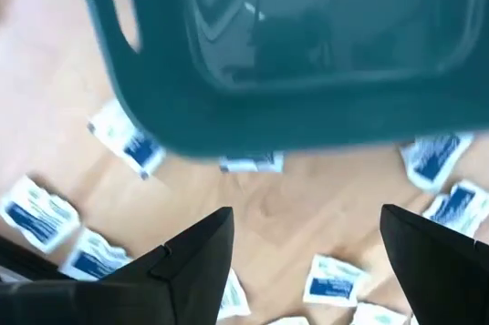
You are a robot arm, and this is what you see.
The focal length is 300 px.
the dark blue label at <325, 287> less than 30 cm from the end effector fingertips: yes
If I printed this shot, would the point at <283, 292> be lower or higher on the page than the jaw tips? lower
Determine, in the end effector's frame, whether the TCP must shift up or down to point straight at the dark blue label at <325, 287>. down
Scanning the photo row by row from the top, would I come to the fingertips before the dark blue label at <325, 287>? yes
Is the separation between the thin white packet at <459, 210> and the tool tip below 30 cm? yes
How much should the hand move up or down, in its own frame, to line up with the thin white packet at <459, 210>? down by 5.6 cm
